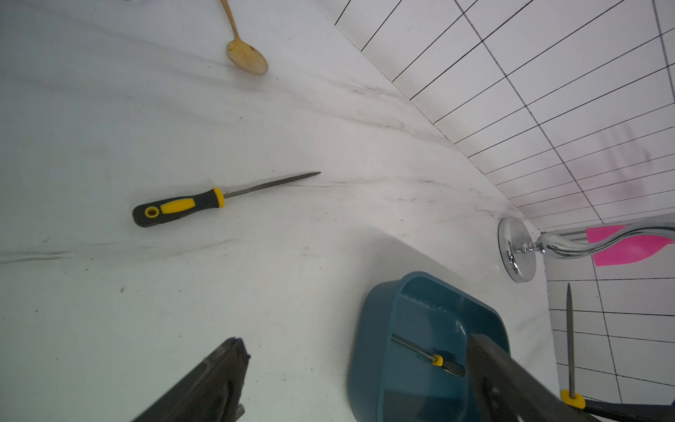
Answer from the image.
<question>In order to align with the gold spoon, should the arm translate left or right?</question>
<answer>left</answer>
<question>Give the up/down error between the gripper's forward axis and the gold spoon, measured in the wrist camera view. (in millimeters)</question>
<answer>up by 112 mm</answer>
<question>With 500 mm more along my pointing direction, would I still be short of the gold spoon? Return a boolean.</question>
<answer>false</answer>
